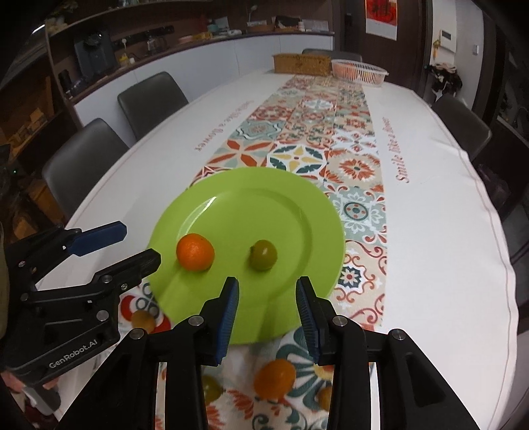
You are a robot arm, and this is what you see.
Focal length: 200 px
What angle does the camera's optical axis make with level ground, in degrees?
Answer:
Roughly 50°.
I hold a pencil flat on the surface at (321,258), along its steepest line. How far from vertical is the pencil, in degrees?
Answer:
Roughly 74°.
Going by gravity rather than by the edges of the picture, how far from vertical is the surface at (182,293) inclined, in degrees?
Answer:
Roughly 69°.
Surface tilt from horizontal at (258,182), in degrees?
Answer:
Roughly 19°.
